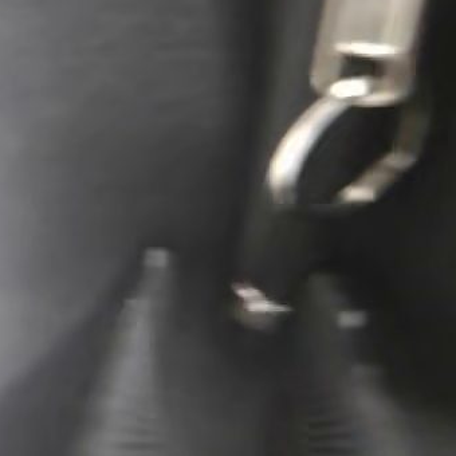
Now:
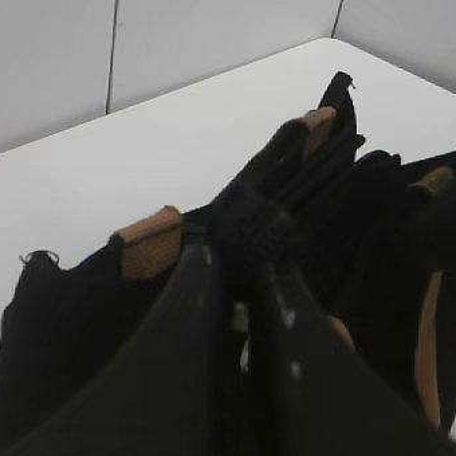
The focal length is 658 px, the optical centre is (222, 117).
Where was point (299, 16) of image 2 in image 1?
out of view
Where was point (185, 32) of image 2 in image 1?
out of view
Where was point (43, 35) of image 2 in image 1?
out of view
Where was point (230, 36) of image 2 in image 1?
out of view
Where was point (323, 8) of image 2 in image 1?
out of view
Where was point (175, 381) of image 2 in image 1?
on the gripper
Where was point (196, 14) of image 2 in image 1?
out of view
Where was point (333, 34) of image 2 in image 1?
out of view
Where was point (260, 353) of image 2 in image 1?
on the gripper
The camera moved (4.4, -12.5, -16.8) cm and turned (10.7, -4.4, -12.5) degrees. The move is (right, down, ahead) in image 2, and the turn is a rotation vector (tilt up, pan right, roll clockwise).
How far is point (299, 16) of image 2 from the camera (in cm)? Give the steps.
Same point in image 1: out of view, so can't triangulate
Depth by eye ≈ 82.5 cm
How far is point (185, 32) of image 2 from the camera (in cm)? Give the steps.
Same point in image 1: out of view, so can't triangulate
Depth by eye ≈ 68.4 cm
